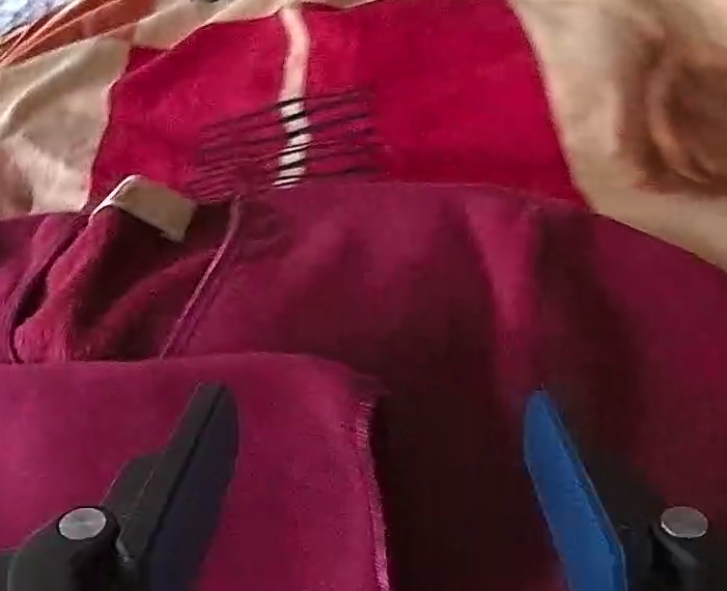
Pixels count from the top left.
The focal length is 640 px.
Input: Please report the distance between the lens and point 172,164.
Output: about 350 millimeters
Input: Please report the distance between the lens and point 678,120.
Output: about 249 millimeters
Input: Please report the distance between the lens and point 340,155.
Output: about 306 millimeters
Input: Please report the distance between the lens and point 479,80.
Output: about 292 millimeters
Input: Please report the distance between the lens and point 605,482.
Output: about 87 millimeters
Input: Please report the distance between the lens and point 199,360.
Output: about 163 millimeters
